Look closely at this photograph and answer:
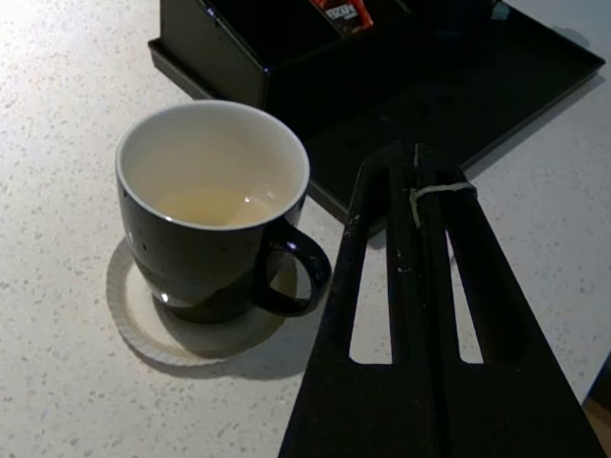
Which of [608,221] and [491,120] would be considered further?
[491,120]

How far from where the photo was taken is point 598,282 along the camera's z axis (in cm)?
42.3

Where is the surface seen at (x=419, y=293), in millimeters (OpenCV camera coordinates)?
(17, 9, 92)

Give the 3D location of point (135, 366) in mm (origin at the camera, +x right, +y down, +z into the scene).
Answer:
(-86, 71, 340)

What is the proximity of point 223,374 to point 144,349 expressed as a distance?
0.141 feet

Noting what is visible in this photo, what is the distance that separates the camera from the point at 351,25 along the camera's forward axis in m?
0.507

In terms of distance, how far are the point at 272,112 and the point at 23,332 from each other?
0.202 metres

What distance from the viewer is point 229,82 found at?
17.62 inches

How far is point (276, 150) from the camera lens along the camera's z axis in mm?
331

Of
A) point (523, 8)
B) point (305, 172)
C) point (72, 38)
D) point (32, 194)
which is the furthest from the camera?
point (523, 8)

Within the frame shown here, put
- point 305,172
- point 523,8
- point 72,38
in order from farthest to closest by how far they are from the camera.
1. point 523,8
2. point 72,38
3. point 305,172

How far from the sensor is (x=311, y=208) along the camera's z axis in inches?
16.97

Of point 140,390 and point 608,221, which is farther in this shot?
point 608,221

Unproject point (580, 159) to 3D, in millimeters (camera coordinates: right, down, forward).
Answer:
(228, -58, 508)

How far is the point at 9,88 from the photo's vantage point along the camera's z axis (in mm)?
464

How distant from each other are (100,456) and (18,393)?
5.3cm

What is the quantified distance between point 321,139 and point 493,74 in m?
0.196

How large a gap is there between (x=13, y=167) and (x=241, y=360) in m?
0.196

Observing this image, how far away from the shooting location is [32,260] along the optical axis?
0.373 meters

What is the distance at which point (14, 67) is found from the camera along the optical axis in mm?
479

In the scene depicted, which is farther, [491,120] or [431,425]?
[491,120]

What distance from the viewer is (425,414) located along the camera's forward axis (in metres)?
0.074

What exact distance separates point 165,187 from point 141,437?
12.1cm
